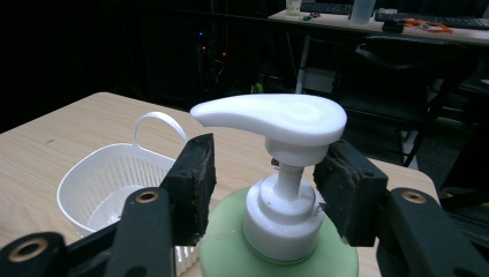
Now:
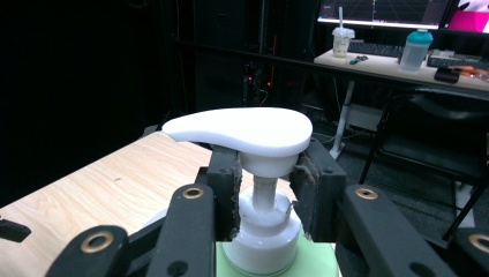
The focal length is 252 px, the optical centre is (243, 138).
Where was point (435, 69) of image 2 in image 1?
[382, 23]
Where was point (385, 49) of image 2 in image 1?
[336, 7]
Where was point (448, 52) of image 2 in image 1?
[392, 10]
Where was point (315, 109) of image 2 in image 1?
[272, 78]
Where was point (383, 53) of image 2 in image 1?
[334, 11]
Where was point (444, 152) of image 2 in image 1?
[393, 103]
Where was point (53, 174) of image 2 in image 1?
out of view
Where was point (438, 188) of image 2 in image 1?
[388, 142]
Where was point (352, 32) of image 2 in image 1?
out of view
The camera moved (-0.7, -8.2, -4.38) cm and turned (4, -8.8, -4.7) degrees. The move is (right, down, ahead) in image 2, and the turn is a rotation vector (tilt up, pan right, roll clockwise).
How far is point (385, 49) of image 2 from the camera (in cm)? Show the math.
Match in image 1: (336, 7)
Lens distortion: small
With the camera's turn undone = (336, 7) rotated by (-4, 8.8, 4.7) degrees = (389, 30)
Disparity in y = 30 - 49 = -19 px
Pixels from centre = 30 - 138 = -108 px
Depth = (focal length · move down - pixels from centre · move ahead) / disparity = (252 · (-8.2) - (-108) · (-4.38)) / (-19) = (-2066.4 - 473.04) / (-19) = -2539.44 / (-19) = 133.7 cm
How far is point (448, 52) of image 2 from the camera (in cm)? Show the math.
Match in image 1: (392, 10)
Lens distortion: small
With the camera's turn undone = (392, 10) rotated by (-4, 8.8, 4.7) degrees = (454, 33)
Disparity in y = 33 - 52 = -19 px
Pixels from centre = 33 - 138 = -105 px
Depth = (focal length · move down - pixels from centre · move ahead) / disparity = (252 · (-8.2) - (-105) · (-4.38)) / (-19) = (-2066.4 - 459.9) / (-19) = -2526.3 / (-19) = 133.0 cm
